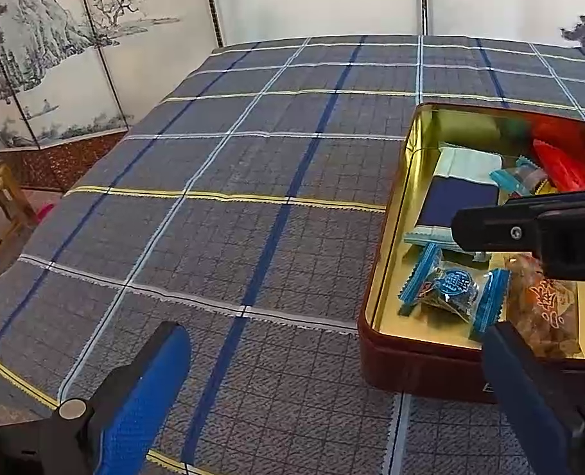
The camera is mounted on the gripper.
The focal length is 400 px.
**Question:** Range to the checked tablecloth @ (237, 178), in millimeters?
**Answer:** ~361mm

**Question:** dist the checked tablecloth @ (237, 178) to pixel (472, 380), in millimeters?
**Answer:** ~269mm

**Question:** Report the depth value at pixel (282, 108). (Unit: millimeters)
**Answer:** ~461mm

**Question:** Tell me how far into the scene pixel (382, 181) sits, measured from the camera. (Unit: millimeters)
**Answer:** ~324mm

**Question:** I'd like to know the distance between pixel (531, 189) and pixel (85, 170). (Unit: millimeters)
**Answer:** ~1596mm

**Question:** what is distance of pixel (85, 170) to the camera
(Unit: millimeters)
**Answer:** ~1449mm

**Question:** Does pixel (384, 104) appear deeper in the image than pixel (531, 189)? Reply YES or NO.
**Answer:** YES

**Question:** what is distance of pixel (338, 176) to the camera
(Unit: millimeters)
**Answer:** ~339mm

